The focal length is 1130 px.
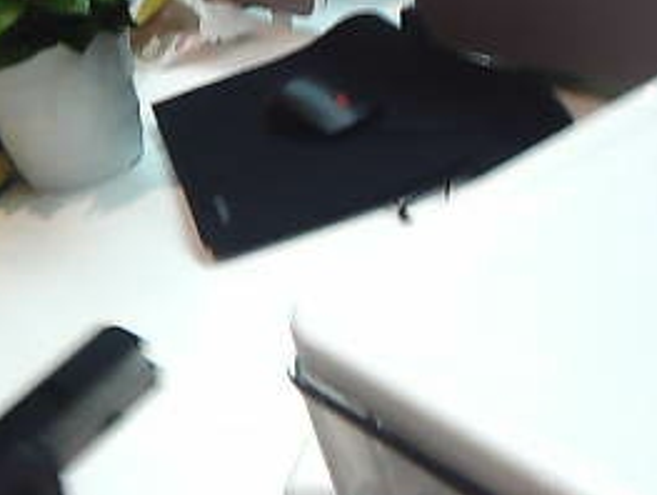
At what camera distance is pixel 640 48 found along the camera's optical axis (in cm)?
82.0

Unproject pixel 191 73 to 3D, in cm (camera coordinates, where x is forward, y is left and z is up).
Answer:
(119.4, 14.5, 18.3)

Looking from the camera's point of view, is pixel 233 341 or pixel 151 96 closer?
pixel 233 341

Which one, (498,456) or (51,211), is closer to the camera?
(498,456)

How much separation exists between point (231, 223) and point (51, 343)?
0.16m

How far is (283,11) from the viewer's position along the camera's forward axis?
127.2 cm

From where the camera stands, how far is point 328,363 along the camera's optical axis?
0.19 m

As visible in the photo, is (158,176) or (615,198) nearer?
(615,198)

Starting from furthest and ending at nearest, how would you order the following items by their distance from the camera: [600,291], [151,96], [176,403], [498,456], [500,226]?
[151,96]
[176,403]
[500,226]
[600,291]
[498,456]

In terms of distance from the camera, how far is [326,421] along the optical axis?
202 mm

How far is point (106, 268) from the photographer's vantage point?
836 millimetres

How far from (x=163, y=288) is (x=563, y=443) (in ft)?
2.12

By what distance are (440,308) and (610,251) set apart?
31mm

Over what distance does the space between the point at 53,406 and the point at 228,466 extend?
0.38 m

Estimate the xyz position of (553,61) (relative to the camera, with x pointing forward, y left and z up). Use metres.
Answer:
(0.902, -0.173, 0.144)

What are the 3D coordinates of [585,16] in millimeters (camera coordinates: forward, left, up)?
(850, -185, 167)

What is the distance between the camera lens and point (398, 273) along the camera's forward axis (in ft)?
0.68

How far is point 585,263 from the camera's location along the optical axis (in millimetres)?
197

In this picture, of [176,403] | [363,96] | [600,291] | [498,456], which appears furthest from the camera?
[363,96]

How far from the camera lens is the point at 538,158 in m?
0.24

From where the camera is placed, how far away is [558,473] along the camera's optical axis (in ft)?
0.51

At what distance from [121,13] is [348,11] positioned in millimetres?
392

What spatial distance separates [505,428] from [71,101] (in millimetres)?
832
